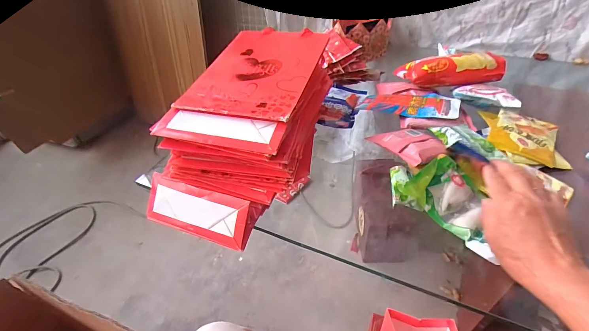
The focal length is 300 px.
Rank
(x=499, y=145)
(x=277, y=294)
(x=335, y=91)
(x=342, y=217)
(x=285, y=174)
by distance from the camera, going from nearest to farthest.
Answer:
(x=285, y=174) → (x=499, y=145) → (x=335, y=91) → (x=277, y=294) → (x=342, y=217)

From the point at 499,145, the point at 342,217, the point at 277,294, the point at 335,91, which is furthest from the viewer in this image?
the point at 342,217

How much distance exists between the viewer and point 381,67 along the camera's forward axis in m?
0.962

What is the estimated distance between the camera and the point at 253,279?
88.5 cm

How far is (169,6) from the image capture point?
1044 millimetres

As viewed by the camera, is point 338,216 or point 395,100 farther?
point 338,216

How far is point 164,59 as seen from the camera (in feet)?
3.835

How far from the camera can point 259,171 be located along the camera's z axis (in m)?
0.430

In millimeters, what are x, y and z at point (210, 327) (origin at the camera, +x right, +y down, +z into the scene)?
(-99, 191, 354)

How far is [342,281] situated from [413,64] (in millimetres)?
616

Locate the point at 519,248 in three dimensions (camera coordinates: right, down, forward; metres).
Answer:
(0.218, 0.080, 0.291)

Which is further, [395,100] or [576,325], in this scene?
[395,100]

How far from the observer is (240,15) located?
112.6 cm

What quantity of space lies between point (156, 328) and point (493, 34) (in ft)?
3.961

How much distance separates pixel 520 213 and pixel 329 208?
31.22 inches

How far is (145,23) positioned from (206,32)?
23.6cm

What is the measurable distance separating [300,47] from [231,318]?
69.9cm

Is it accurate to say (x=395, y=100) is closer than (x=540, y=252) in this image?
No

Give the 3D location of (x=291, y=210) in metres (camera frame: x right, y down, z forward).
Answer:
(-0.009, 0.159, 1.051)

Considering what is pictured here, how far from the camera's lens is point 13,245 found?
3.430 feet

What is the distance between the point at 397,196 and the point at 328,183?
2.289 feet

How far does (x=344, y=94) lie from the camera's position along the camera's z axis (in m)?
0.683

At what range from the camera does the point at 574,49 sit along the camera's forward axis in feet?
2.510
